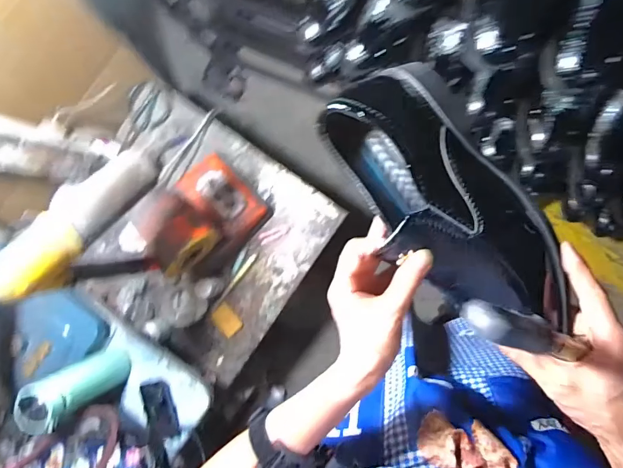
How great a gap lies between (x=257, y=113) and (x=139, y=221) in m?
0.701

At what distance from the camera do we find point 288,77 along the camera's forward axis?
1.317 m

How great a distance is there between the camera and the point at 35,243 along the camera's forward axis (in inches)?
19.90

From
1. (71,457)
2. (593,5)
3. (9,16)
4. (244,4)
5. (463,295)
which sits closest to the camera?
(463,295)

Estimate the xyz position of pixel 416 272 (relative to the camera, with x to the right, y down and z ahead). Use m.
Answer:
(0.079, 0.029, 0.305)

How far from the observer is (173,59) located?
47.26 inches

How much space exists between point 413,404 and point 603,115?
1.734ft

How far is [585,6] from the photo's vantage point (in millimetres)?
410

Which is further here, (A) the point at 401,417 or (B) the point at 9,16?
(B) the point at 9,16

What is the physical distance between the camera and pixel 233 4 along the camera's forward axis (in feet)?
3.760

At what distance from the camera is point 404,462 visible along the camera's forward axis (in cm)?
40.2

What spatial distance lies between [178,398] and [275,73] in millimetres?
984

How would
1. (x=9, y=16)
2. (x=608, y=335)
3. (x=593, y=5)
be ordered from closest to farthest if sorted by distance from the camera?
(x=608, y=335)
(x=593, y=5)
(x=9, y=16)

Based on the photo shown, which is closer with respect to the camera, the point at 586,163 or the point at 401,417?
the point at 401,417

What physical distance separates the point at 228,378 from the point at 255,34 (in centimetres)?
97.1

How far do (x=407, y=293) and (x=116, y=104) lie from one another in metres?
0.905

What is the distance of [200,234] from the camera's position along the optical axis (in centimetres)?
76.7

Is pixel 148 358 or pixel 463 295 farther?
pixel 148 358

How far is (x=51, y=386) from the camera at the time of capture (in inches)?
25.04

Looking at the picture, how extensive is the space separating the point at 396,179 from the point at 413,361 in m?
0.259

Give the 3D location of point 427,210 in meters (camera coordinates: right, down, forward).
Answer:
(0.086, -0.017, 0.299)

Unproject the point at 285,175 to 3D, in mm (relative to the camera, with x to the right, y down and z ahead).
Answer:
(-58, -133, 929)

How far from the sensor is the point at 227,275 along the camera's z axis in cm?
94.4
